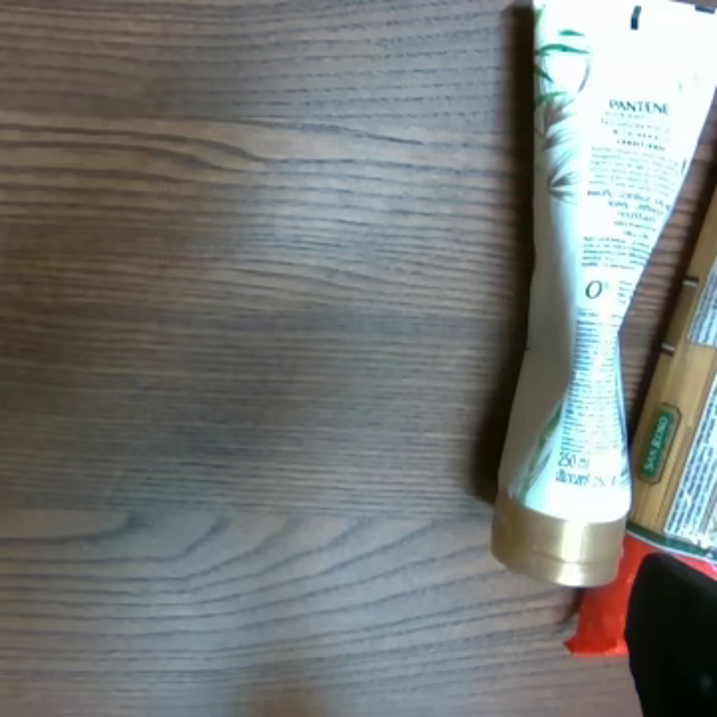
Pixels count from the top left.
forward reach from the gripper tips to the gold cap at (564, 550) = 11.0 cm
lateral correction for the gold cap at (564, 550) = right
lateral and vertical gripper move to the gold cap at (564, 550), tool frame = 10.5 cm right / 9.3 cm down
